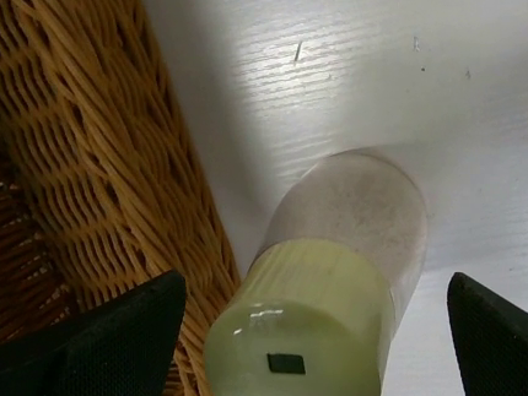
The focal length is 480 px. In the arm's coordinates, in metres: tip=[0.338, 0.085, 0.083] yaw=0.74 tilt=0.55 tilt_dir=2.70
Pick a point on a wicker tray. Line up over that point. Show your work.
Wicker tray: pixel (37, 9)
Going straight down, the gripper lands at: (314, 281)
Offset right in the picture ≈ -0.084 m
Offset up in the picture ≈ 0.080 m
Picture right, in the arm's axes = (cos(yaw), sin(yaw)) = (cos(0.74), sin(0.74)) = (0.738, 0.674)
Picture up, in the arm's axes = (-sin(yaw), cos(yaw)) = (-0.674, 0.738)
Move = offset right * picture right + offset up * picture up = -0.084 * (0.738, 0.674) + 0.080 * (-0.674, 0.738) = (-0.116, 0.002) m
Target = tip + move = (0.338, 0.085) + (-0.116, 0.002) = (0.222, 0.087) m
Distance to move = sqrt((-0.116)^2 + 0.002^2) = 0.116 m
Already lined up (within 0.02 m)? 0.116 >= 0.02, so no
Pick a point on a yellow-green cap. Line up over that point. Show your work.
Yellow-green cap: pixel (296, 351)
Going straight down, the gripper lands at: (314, 281)
Offset right in the picture ≈ 0.006 m, ignoring height (the point only appears left of the landing spot because of the viewpoint)
Offset up in the picture ≈ 0.001 m
Picture right, in the arm's axes = (cos(yaw), sin(yaw)) = (cos(0.74), sin(0.74)) = (0.738, 0.674)
Picture up, in the arm's axes = (-sin(yaw), cos(yaw)) = (-0.674, 0.738)
Move = offset right * picture right + offset up * picture up = 0.006 * (0.738, 0.674) + 0.001 * (-0.674, 0.738) = (0.004, 0.005) m
Target = tip + move = (0.338, 0.085) + (0.004, 0.005) = (0.342, 0.090) m
Distance to move = sqrt(0.004^2 + 0.005^2) = 0.006 m
Already lined up (within 0.02 m)? 0.006 < 0.02, so yes
